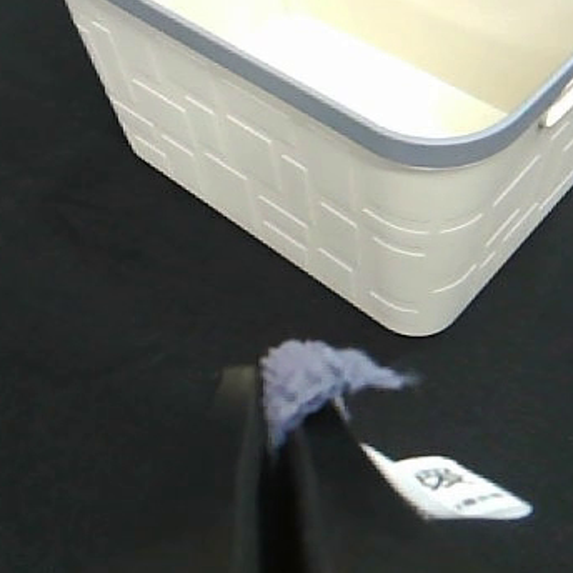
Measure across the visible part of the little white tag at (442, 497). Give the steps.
True span ~ 3.5 cm
Edges: (439, 519), (449, 458)
Span in pixels = sqrt((449 - 439)**2 + (519 - 458)**2) = 62 px
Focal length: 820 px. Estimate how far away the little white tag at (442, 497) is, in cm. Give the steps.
Depth = focal length * true span / span in pixels = 820 * 3.5 / 62 = 46.3 cm
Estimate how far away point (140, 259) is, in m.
0.608
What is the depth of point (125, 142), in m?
0.681
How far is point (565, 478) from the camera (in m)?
0.477
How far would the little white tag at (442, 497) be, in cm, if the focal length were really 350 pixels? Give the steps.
Depth = focal length * true span / span in pixels = 350 * 3.5 / 62 = 19.8 cm
